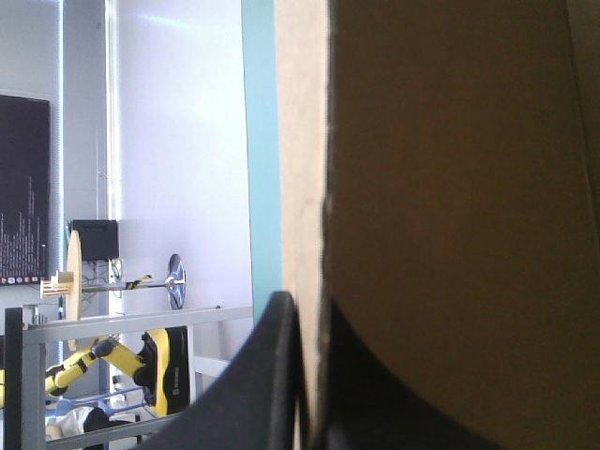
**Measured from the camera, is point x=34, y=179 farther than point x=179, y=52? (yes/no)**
yes

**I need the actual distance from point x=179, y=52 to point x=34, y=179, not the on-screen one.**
1.6 meters or so.

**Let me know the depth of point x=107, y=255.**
It's roughly 3.8 meters from the lens.

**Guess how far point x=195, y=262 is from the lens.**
About 2.8 meters.

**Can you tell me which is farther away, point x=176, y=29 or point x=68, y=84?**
Farther: point x=68, y=84

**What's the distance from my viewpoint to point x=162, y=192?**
About 3.4 meters from the camera.

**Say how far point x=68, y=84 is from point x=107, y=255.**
I get 1.5 meters.

